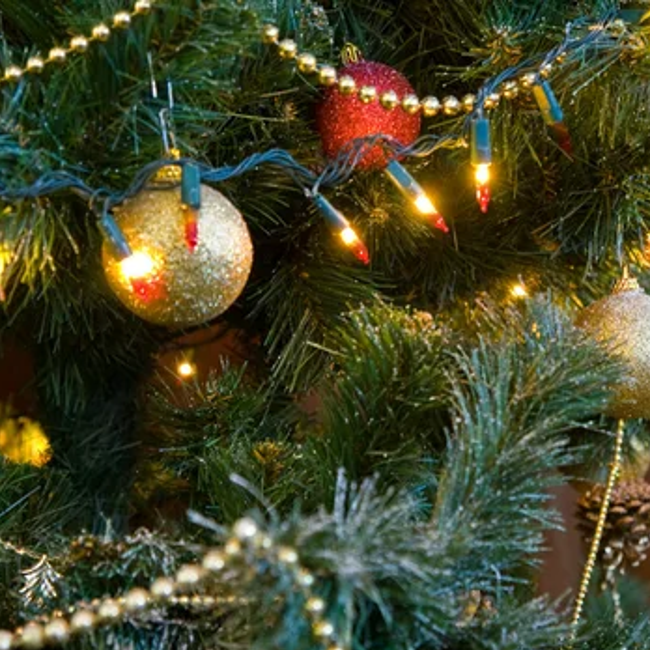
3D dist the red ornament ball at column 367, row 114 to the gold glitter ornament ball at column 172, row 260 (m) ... 0.120
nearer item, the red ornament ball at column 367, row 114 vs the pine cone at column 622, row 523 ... red ornament ball
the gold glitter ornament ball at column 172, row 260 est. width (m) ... 0.057
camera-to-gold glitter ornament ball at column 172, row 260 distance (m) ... 0.624
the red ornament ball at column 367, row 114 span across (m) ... 0.046
